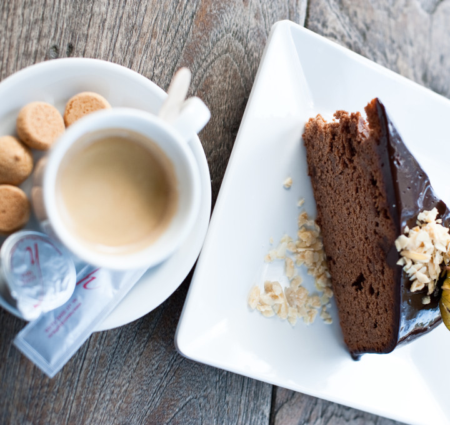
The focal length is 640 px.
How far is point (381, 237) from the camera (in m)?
0.367
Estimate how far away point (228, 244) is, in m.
0.373
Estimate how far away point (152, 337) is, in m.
0.381
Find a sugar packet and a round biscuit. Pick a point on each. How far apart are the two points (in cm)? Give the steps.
Sugar packet: at (75, 317), depth ≈ 32.8 cm
Round biscuit: at (39, 125), depth ≈ 31.1 cm
Offset across the image ≈ 9.7 cm
Depth offset = 32.8 - 31.1 = 1.7 cm
Total distance = √(offset across the image² + depth offset²) = √(9.7² + 1.7²) = 9.8 cm
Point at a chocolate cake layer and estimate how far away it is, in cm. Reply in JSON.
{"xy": [369, 224], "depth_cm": 37.5}
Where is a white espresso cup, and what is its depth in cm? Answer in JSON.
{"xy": [122, 186], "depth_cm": 31.5}
